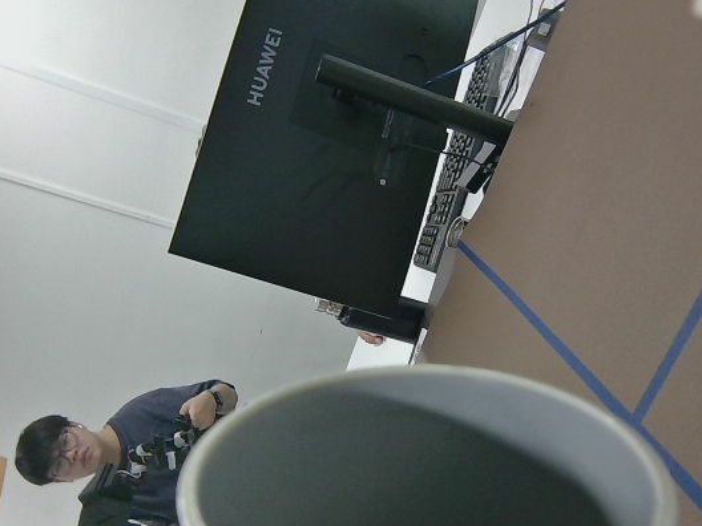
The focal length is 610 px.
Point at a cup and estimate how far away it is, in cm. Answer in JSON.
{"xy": [427, 486], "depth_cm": 17.0}
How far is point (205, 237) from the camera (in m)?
0.787
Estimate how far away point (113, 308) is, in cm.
270.0
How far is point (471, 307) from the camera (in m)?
0.704
